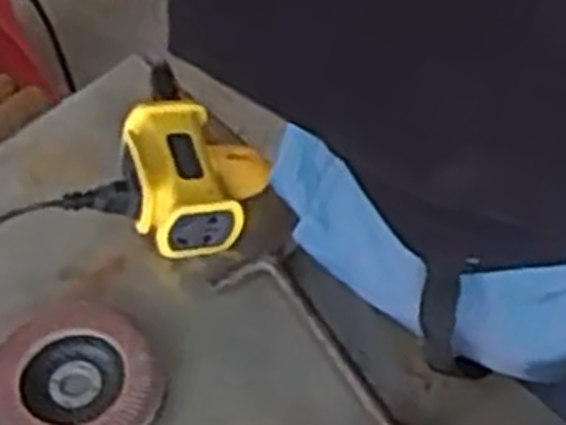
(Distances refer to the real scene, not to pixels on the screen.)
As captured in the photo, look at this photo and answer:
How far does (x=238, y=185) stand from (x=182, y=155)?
0.04 meters

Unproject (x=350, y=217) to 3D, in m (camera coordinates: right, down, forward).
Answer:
(0.033, 0.002, 0.563)

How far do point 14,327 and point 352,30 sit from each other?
0.37 metres

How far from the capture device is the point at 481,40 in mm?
349

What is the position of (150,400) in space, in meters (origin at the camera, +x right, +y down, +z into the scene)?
(-0.072, 0.103, 0.624)

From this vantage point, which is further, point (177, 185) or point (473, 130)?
point (177, 185)

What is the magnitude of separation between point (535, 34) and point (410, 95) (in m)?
0.05

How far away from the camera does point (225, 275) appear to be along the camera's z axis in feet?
2.23

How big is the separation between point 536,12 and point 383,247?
23.1 centimetres

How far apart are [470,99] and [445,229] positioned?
13.4cm

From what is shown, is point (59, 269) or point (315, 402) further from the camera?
point (59, 269)

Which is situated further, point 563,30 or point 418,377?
point 418,377

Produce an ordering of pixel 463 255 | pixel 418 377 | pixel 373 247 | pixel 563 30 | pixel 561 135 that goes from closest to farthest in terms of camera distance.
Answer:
1. pixel 563 30
2. pixel 561 135
3. pixel 463 255
4. pixel 373 247
5. pixel 418 377

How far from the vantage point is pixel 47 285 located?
0.67 meters

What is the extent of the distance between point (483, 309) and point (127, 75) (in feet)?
1.02

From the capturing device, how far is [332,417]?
2.003ft

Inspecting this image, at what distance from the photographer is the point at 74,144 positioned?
2.420ft

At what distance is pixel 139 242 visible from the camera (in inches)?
27.44

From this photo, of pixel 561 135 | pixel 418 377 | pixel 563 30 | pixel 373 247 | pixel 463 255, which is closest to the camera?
pixel 563 30

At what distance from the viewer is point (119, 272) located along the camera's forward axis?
683 millimetres

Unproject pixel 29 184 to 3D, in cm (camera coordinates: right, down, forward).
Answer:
(-15.6, -1.7, 72.7)

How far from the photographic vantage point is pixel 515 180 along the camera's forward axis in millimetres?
411

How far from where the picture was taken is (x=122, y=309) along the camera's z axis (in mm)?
662
